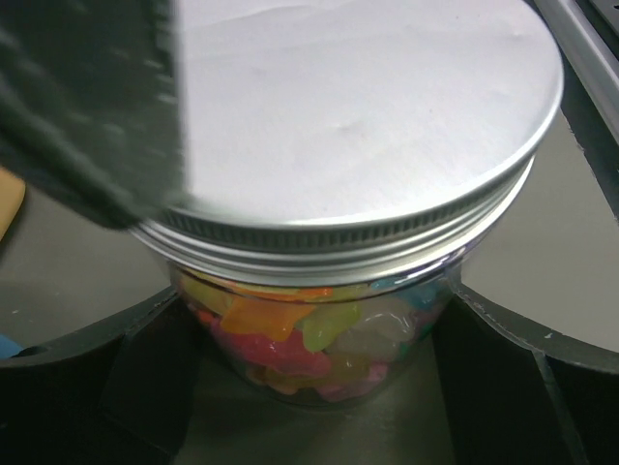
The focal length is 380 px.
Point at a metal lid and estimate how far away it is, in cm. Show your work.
Position in the image: (362, 131)
Opposite edges: (186, 142), (538, 142)
Span in pixels = 538 − 186 = 352 px
True span ≈ 4.8 cm
Distance from the camera = focal length × true span ÷ span in pixels = 380 × 4.8 ÷ 352 = 5.2 cm
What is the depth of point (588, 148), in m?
0.204
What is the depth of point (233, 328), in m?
0.083
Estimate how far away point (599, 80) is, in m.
0.237
